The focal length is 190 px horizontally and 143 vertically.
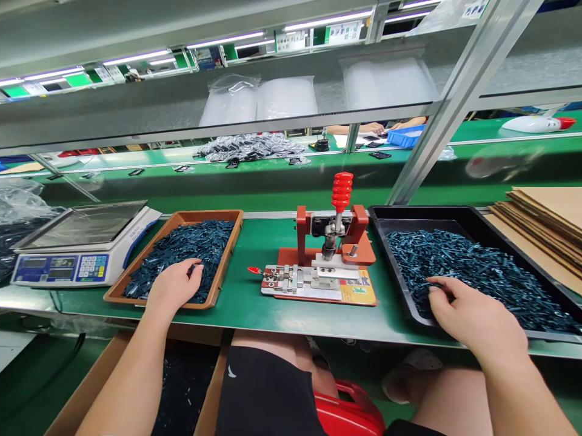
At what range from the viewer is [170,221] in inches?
22.61

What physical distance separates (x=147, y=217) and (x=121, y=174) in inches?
35.36

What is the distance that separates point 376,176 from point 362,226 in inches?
57.78

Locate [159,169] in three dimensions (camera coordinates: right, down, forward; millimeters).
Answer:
(-806, -397, 1062)

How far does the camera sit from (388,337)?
14.66 inches

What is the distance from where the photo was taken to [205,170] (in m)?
1.095

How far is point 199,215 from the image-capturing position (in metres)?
0.623

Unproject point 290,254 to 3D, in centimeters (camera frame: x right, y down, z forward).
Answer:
(-0.3, 12.7, 49.8)

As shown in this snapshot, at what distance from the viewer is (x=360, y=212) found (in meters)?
0.327

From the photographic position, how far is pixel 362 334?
371mm

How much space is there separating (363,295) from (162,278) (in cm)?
40.6

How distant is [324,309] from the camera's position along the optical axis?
40.1 centimetres

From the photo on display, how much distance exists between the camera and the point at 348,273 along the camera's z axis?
14.30 inches

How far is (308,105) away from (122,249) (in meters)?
0.676

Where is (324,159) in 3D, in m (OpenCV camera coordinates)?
(0.204, -0.484, 1.224)

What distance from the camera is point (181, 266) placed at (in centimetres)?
35.6

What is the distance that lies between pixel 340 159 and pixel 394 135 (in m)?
0.296
